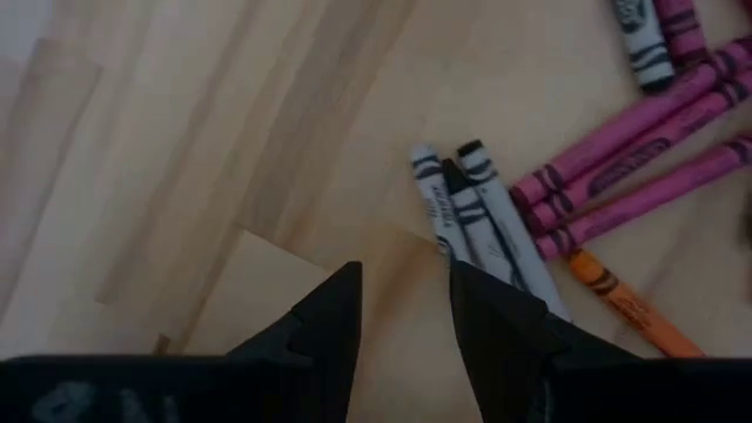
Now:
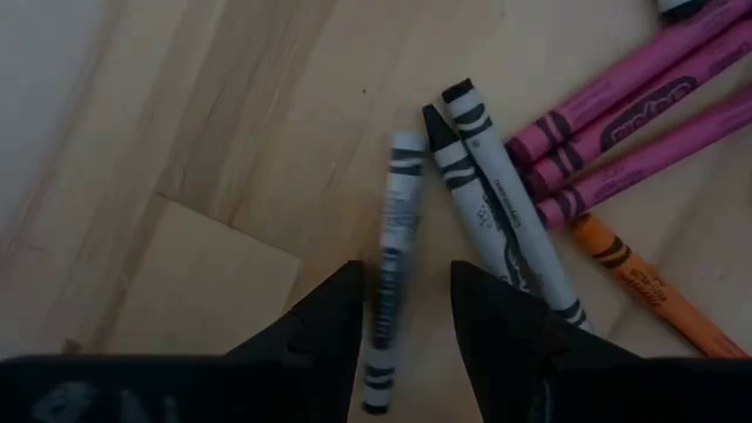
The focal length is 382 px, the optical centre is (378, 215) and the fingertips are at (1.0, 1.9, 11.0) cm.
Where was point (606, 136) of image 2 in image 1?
[593, 186]
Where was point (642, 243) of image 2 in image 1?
[630, 277]
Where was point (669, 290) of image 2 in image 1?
[653, 317]
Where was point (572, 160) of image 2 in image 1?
[564, 205]
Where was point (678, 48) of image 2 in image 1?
[652, 116]
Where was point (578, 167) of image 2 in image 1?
[569, 210]
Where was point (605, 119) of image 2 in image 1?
[591, 172]
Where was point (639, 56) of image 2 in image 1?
[618, 122]
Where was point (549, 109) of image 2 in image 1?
[544, 164]
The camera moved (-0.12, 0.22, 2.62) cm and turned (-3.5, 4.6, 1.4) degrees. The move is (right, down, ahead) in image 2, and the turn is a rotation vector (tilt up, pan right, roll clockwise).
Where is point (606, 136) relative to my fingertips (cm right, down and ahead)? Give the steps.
In image 1: (593, 186)
Lens distortion: small
With the camera's turn undone = (593, 186) rotated by (3.5, -4.6, -1.4) degrees = (555, 159)
Shift in x = 555 − 606 = -51 px
Pixels from centre = 555 − 378 = 177 px
Depth = (focal length × move right − pixels from centre × move ahead) ÷ shift = (382 × (-0.12) − 177 × 2.62) ÷ (-51) = (-45.84 − 463.74) ÷ (-51) = -509.58 ÷ (-51) = 10.0 cm
Right of the camera = (x − centre x) × depth ÷ focal length = (606 − 378) × 10.0 ÷ 382 = 6.0 cm
Down from the camera = (y − centre y) × depth ÷ focal length = (136 − 215) × 10.0 ÷ 382 = -2.1 cm
Offset = (right, down, depth) − fingertips = (6.0, -2.1, 10.0) − (1.0, 1.9, 11.0) = (5.0, -4.0, -1.0) cm
If I closed now, would that point be between the fingertips? no
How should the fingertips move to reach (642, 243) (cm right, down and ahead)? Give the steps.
In image 1: (630, 277)
Lens distortion: small
With the camera's turn undone = (630, 277) rotated by (3.5, -4.6, -1.4) degrees = (588, 245)
Shift in x = 588 − 642 = -54 px
Pixels from centre = 588 − 378 = 210 px
Depth = (focal length × move right − pixels from centre × move ahead) ÷ shift = (382 × (-0.12) − 210 × 2.62) ÷ (-54) = (-45.84 − 550.2) ÷ (-54) = -596.04 ÷ (-54) = 11.0 cm
Right of the camera = (x − centre x) × depth ÷ focal length = (642 − 378) × 11.0 ÷ 382 = 7.6 cm
Down from the camera = (y − centre y) × depth ÷ focal length = (243 − 215) × 11.0 ÷ 382 = 0.8 cm
Offset = (right, down, depth) − fingertips = (7.6, 0.8, 11.0) − (1.0, 1.9, 11.0) = (6.6, -1.1, 0.0) cm
If I closed now, would that point be between the fingertips? no
